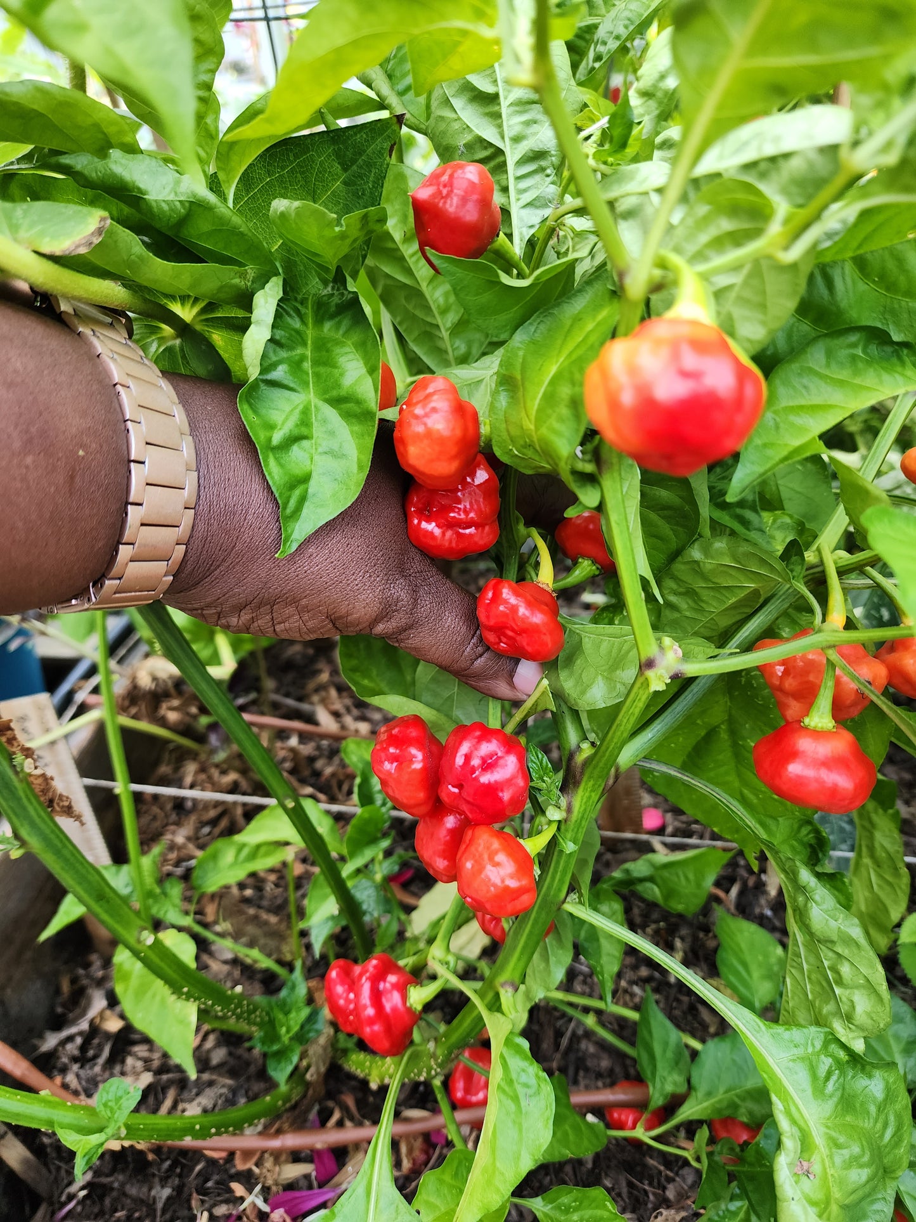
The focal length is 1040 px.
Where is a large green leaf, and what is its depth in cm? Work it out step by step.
Location: (314, 408)
Opposite edges: (292, 550), (324, 293)
Size in the image = √((324 − 292)² + (550 − 293)²) = 259 px
Real size ≈ 6.2 cm
Distance = focal length × real size ÷ size in the image = 1040 × 6.2 ÷ 259 = 24.9 cm
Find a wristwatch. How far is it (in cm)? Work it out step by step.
Location: (147, 467)
Opposite edges: (125, 320), (151, 602)
Size in the image = √((151 − 125)² + (602 − 320)²) = 283 px
Real size ≈ 6.9 cm
Distance = focal length × real size ÷ size in the image = 1040 × 6.9 ÷ 283 = 25.4 cm
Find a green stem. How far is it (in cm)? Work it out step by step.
Location: (552, 870)
Opposite edges: (446, 1057), (644, 680)
Size in the image = √((644 − 446)² + (1057 − 680)²) = 426 px
Real size ≈ 11.6 cm
Distance = focal length × real size ÷ size in the image = 1040 × 11.6 ÷ 426 = 28.3 cm
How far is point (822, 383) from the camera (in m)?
0.238
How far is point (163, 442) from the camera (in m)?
0.255
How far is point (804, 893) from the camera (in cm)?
29.4
